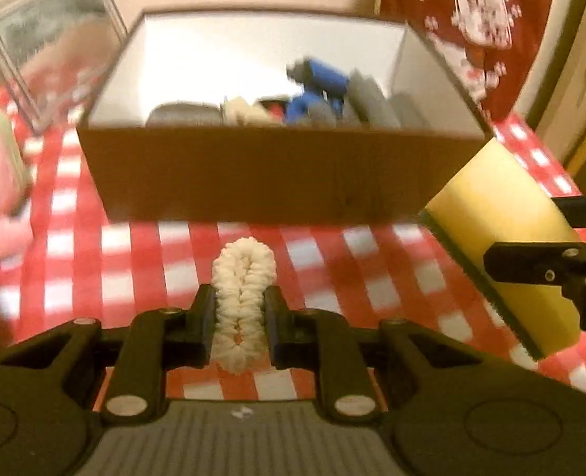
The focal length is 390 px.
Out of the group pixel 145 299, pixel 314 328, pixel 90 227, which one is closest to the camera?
pixel 314 328

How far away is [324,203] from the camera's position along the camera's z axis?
0.339 m

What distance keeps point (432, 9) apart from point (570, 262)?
412 millimetres

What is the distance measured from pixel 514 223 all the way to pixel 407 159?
13.9cm

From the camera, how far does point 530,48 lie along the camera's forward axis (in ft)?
1.323

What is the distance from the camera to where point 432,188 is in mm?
331

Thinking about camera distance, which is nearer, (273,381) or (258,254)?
(258,254)

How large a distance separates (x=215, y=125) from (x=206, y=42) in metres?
0.249

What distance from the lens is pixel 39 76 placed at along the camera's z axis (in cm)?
37.6

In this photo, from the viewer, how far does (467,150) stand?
296 millimetres

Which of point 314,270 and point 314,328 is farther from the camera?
point 314,270

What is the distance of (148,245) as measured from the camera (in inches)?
13.18

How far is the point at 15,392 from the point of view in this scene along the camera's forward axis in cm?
5.5

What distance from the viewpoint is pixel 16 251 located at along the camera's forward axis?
0.296m

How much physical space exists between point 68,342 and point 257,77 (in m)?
0.475

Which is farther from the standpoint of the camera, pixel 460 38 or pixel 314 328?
pixel 460 38

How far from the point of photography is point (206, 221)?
34.8 cm

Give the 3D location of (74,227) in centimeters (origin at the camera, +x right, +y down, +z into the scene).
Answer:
(-20.8, -0.6, 33.2)

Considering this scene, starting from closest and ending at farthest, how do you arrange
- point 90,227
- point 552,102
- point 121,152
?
1. point 121,152
2. point 90,227
3. point 552,102

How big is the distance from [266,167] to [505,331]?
26.1cm

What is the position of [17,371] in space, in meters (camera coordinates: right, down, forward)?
(-0.053, 0.029, 0.060)

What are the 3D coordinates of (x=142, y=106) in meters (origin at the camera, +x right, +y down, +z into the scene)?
(-0.178, -0.156, 0.421)

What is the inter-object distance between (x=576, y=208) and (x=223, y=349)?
0.211 m
